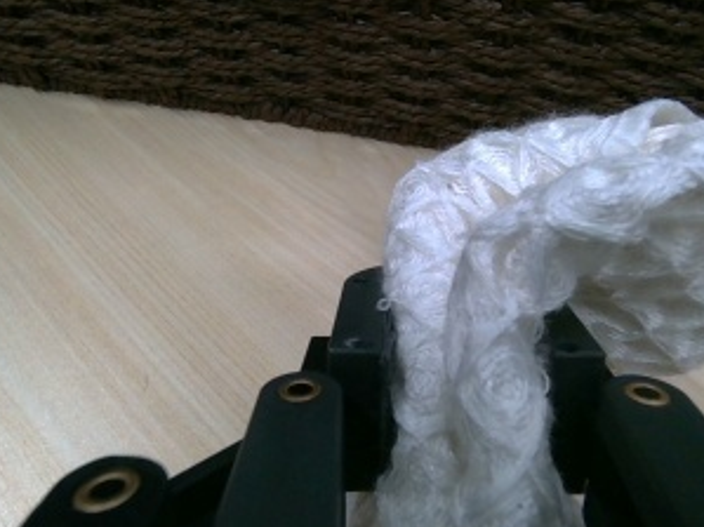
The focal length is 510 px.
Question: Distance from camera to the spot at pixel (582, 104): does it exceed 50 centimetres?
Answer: no

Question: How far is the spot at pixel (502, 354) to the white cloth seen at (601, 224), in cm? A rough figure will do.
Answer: It's about 2 centimetres.

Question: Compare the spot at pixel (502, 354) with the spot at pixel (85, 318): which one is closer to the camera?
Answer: The spot at pixel (502, 354), I think.

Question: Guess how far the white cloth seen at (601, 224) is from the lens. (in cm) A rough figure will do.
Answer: Depth: 7 centimetres.

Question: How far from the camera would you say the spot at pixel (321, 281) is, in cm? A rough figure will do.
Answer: The camera is 18 centimetres from the spot at pixel (321, 281).

